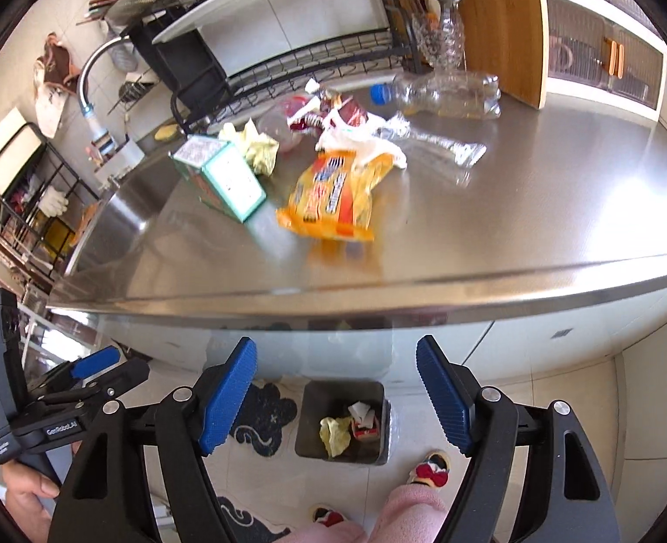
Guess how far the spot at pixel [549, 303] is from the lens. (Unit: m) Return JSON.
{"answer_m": 0.145}
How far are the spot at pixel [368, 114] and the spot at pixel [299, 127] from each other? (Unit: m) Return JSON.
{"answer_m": 0.077}
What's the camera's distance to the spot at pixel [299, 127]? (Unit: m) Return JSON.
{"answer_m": 0.266}
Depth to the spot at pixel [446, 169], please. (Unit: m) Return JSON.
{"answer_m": 0.225}
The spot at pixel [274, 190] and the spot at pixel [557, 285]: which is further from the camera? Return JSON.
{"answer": "spot at pixel [274, 190]"}
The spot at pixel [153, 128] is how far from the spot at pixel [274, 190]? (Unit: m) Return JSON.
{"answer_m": 0.716}
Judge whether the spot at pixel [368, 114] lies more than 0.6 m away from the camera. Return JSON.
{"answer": false}
